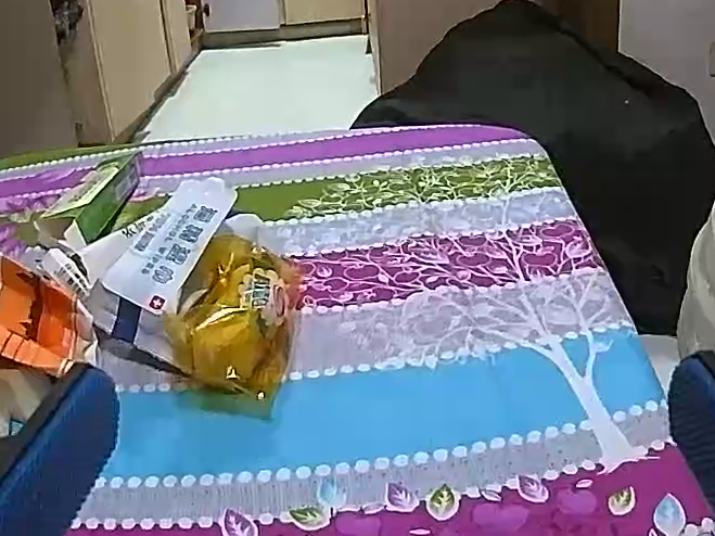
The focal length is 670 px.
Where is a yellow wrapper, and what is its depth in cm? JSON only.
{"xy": [230, 331], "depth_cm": 32.0}
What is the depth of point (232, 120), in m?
2.317
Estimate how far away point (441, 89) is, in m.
1.480
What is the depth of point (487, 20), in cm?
164.4
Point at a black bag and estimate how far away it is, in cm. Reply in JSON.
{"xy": [628, 145], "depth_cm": 121.9}
